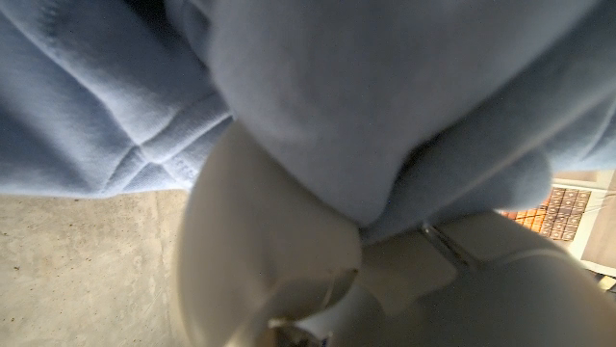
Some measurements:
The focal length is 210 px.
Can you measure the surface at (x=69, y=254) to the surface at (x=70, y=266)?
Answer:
36 millimeters
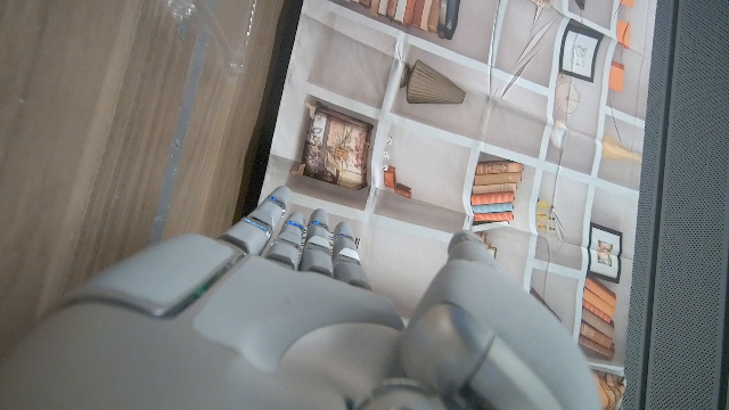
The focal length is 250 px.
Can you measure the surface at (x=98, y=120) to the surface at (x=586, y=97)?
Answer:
809 millimeters
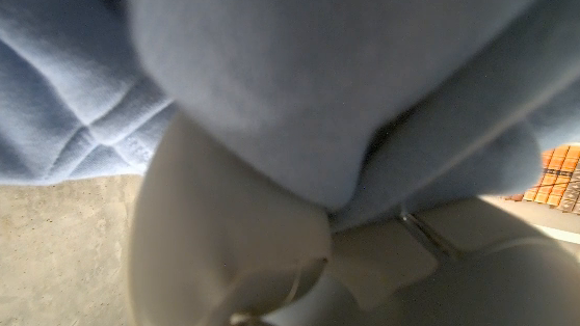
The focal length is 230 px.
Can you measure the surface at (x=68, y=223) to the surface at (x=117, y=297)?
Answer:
403 millimeters
